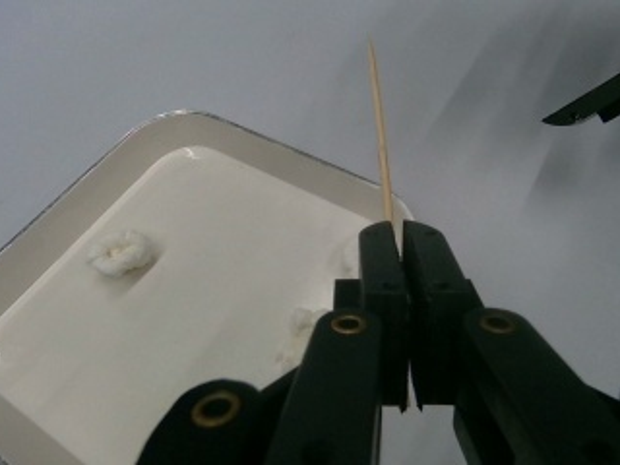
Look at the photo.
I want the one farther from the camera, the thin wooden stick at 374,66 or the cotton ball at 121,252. The thin wooden stick is the more distant one.
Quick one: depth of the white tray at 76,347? The depth is 16.7 centimetres.
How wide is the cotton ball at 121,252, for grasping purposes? 1.6 centimetres wide.
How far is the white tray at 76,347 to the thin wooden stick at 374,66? Approximately 20.1 centimetres.
